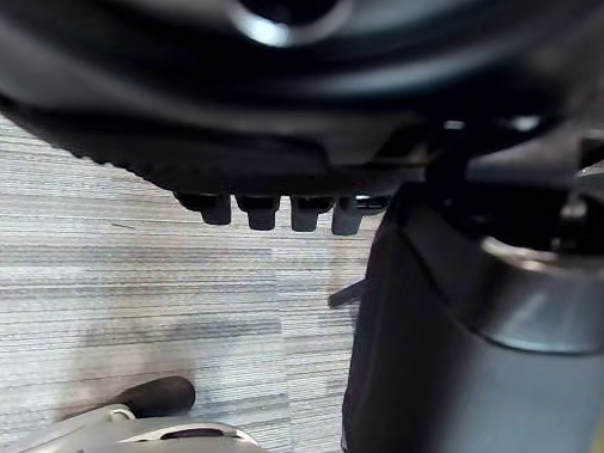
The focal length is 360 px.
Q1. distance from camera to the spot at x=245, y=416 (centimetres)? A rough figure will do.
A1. approximately 52 centimetres

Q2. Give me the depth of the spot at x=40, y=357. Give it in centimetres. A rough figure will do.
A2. approximately 45 centimetres

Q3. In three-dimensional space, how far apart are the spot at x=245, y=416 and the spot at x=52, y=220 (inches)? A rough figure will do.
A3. approximately 16 inches

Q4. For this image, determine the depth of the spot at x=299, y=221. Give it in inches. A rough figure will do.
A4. approximately 5 inches

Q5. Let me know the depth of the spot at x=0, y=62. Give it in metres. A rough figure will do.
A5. approximately 0.05 metres

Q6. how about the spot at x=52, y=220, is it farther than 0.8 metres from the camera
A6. nope

